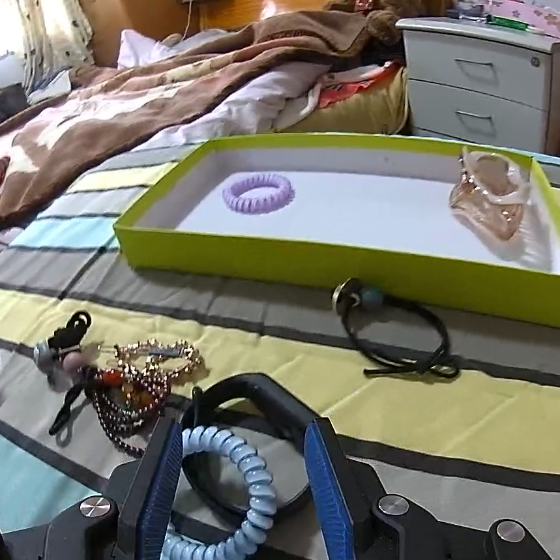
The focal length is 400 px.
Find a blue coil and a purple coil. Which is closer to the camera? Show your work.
Blue coil: pixel (183, 552), depth ≈ 12.7 cm
Purple coil: pixel (251, 205), depth ≈ 27.8 cm
Comparison: 12.7 < 27.8
Closer to the camera: blue coil
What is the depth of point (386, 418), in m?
0.155
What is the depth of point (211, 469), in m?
0.157
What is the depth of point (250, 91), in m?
0.709
